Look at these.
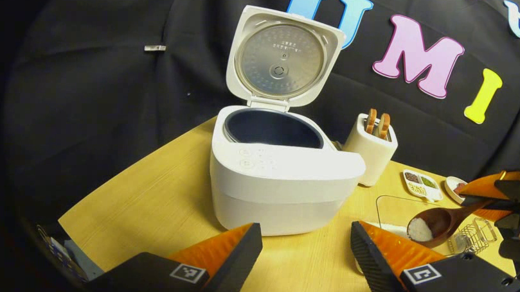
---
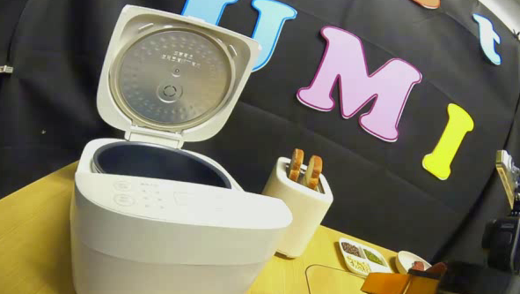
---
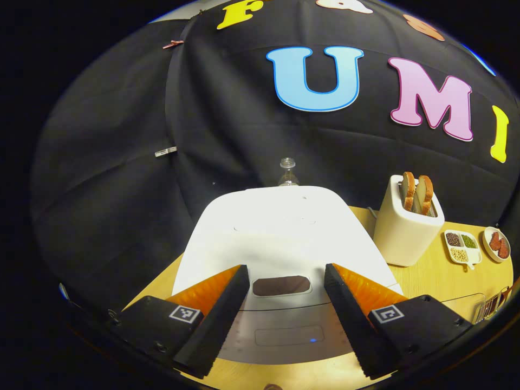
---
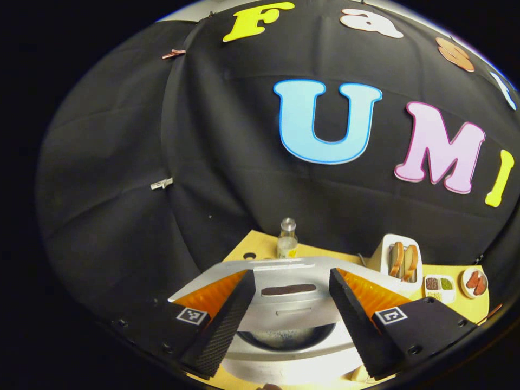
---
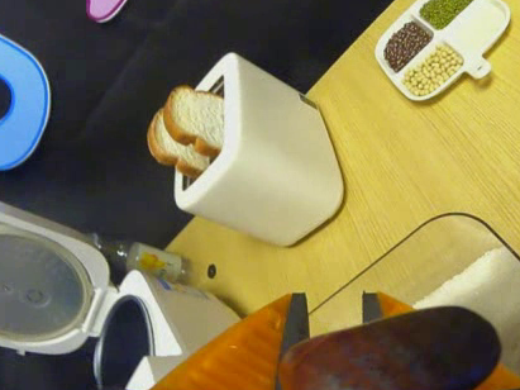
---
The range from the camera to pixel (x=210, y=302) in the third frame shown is 9.1 centimeters.
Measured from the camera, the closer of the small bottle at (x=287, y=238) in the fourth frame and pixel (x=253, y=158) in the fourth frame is the small bottle at (x=287, y=238) in the fourth frame.
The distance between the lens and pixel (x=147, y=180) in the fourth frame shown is 62.9 centimeters.
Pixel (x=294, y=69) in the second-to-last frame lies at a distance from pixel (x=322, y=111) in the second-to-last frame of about 19.6 centimeters.
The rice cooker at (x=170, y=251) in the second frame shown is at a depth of 21.9 centimeters.
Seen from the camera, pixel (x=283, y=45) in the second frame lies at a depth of 78.0 centimeters.
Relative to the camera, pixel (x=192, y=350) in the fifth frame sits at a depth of 32.9 centimeters.
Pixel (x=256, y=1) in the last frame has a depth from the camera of 59.6 centimeters.
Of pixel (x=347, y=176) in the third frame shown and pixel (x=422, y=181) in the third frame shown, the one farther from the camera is pixel (x=347, y=176) in the third frame shown.
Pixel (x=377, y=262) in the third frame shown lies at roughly 14.4 centimeters from the camera.
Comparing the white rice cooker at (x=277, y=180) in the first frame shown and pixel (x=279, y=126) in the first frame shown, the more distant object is pixel (x=279, y=126) in the first frame shown.
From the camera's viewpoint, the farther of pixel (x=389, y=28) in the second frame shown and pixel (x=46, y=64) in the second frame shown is pixel (x=389, y=28) in the second frame shown.
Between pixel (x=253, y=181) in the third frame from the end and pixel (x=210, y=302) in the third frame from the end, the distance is 61.9 centimeters.
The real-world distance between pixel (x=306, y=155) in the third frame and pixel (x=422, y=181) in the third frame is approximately 38.3 centimeters.
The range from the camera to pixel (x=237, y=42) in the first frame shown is 38.0 centimeters.
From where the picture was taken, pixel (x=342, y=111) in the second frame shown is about 82.2 centimeters away.
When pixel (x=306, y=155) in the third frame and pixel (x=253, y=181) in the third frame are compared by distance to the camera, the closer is pixel (x=306, y=155) in the third frame.
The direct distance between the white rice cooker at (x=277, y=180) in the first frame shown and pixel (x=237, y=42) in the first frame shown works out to 33.0 centimeters.
